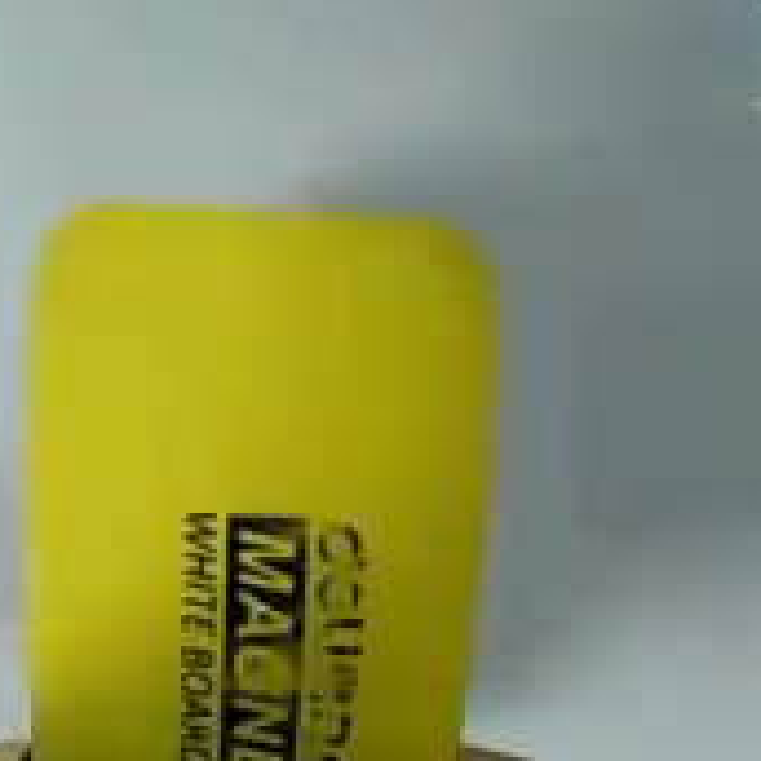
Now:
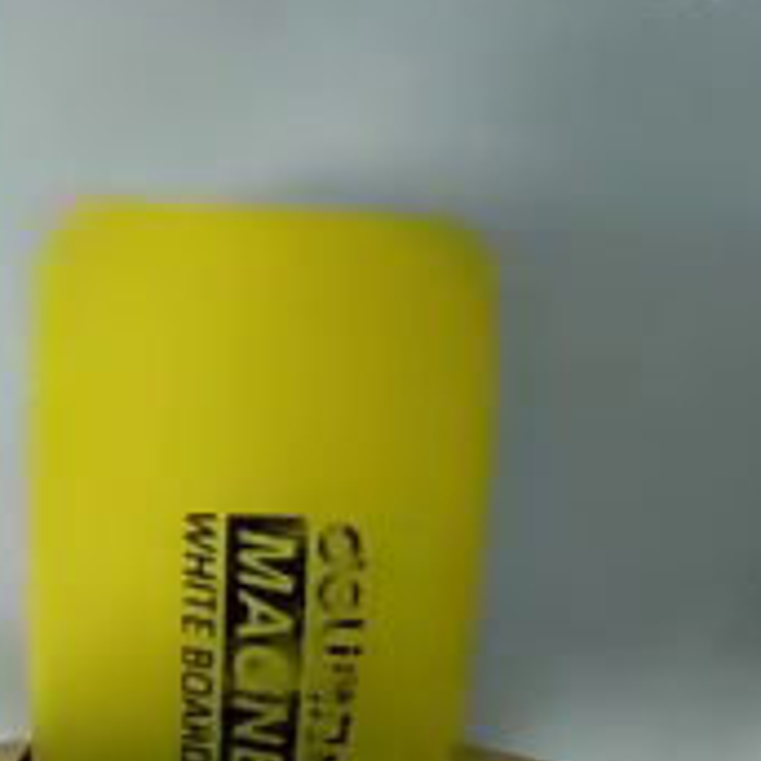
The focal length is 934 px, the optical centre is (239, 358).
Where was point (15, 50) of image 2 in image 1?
out of view
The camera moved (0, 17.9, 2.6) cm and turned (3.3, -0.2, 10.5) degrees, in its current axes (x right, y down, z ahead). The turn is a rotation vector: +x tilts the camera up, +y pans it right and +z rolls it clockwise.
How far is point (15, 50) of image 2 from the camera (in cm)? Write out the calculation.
In image 1: out of view, so can't triangulate
Depth ~ 15.3 cm
